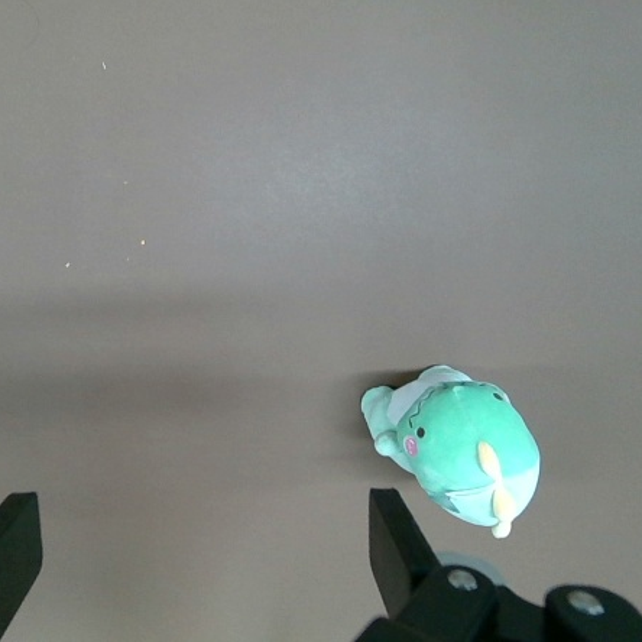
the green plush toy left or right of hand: right
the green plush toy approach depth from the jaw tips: 253 mm
